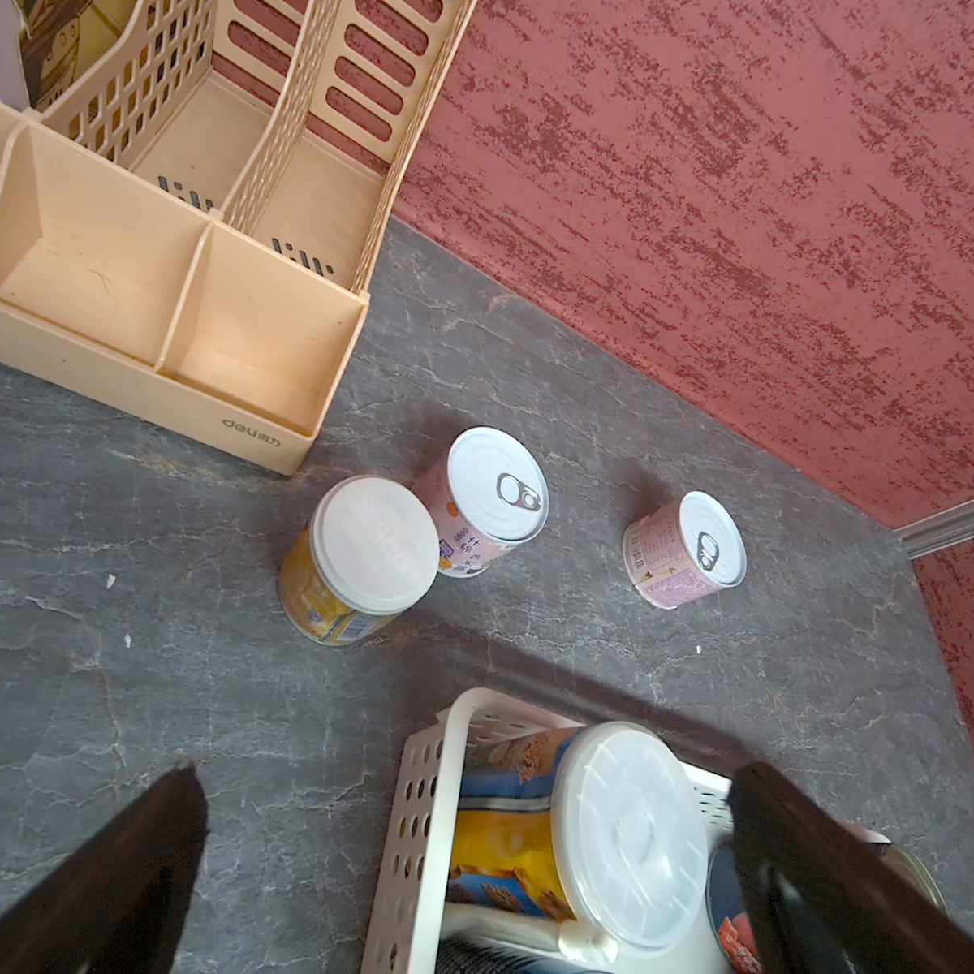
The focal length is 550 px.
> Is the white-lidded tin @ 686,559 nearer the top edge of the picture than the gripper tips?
yes
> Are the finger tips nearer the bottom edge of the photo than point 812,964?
no
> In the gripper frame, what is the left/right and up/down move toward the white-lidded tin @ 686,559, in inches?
6.6 in to the right / 5.8 in down
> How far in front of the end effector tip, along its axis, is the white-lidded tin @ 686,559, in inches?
11.2 in
